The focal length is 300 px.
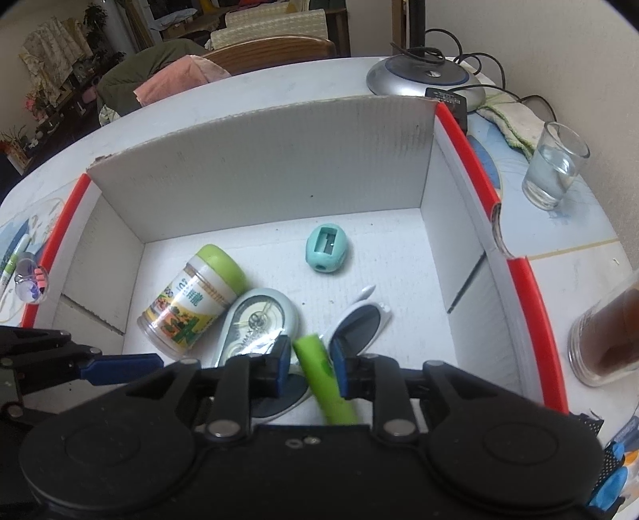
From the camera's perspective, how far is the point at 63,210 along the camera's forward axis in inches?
6.53

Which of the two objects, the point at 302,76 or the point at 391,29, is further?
the point at 391,29

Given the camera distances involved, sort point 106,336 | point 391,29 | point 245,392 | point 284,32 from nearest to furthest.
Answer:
point 245,392 < point 106,336 < point 284,32 < point 391,29

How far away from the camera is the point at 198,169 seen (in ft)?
0.67

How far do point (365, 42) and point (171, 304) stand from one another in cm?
209.5

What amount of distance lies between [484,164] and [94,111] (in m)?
4.06

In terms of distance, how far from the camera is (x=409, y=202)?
24.3 centimetres

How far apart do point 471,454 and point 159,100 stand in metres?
0.71

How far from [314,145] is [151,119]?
0.43 meters

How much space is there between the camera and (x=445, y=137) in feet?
0.51

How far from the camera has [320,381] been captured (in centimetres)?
14.2

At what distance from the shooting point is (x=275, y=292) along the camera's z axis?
0.21 metres

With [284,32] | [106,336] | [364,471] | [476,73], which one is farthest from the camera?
[284,32]

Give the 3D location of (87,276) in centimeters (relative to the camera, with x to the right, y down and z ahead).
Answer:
(-18.0, 0.2, 18.6)

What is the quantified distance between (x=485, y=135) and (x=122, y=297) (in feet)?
1.44

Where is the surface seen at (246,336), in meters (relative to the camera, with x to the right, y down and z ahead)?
(-0.047, 0.043, 0.199)

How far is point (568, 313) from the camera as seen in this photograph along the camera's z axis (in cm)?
18.3

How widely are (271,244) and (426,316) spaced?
0.14m

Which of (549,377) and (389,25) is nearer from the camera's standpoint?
(549,377)

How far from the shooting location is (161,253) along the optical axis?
26.6 centimetres

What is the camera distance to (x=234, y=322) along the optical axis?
204 mm

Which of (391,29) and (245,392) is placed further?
(391,29)

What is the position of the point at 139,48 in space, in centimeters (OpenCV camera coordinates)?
(-265.9, -344.4, 295.7)
